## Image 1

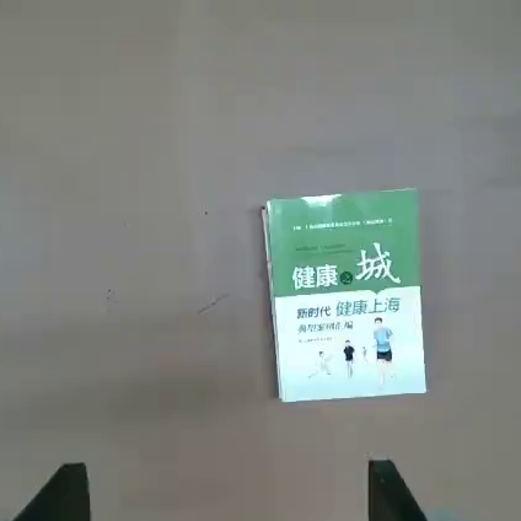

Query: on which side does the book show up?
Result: Right.
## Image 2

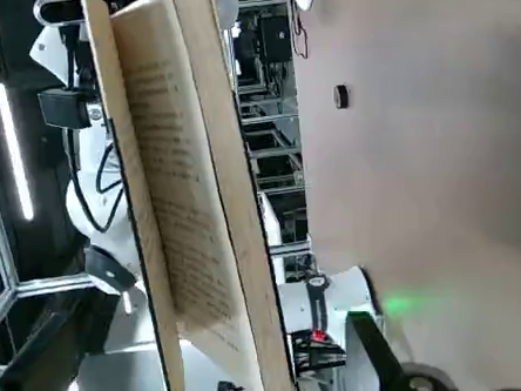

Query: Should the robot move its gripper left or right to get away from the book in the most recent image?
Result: Right.
